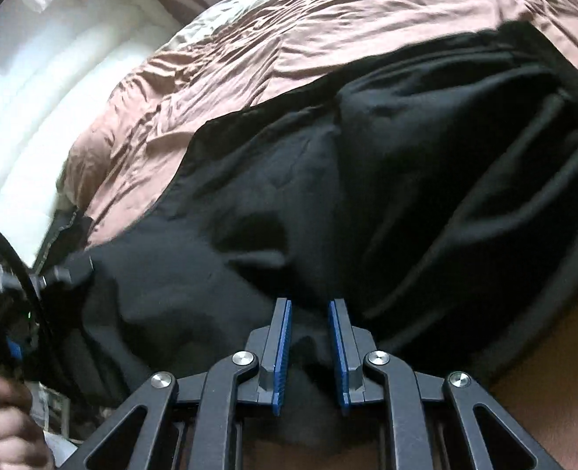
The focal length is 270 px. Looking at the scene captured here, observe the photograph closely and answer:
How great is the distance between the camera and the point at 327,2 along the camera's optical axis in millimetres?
393

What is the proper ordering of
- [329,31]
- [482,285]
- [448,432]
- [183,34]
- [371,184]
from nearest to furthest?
[448,432], [482,285], [371,184], [329,31], [183,34]

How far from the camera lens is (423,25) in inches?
8.49

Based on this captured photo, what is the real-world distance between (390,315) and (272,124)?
0.171 metres

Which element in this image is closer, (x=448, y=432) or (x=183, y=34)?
(x=448, y=432)

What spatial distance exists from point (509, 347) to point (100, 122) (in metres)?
0.937

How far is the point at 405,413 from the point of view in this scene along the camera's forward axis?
0.053m

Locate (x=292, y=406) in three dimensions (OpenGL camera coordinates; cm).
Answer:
(0.0, -6.9, -9.9)

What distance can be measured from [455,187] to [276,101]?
0.169 metres

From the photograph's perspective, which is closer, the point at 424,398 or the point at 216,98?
the point at 424,398

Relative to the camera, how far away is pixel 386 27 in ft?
0.798

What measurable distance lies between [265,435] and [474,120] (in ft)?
0.535

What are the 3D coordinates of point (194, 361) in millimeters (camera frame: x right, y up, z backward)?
(-50, -65, -130)

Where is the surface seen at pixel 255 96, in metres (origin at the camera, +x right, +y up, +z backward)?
(-0.043, 0.169, -0.313)

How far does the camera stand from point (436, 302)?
98 millimetres

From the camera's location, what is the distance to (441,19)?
0.205 metres

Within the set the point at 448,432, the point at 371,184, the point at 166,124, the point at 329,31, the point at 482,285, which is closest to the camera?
the point at 448,432

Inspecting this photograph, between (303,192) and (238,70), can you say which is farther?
(238,70)

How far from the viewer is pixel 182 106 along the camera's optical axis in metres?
0.460

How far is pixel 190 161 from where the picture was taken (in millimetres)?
257

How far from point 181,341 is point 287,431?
0.075m

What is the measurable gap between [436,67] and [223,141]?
0.183 meters

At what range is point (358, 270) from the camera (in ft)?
0.396
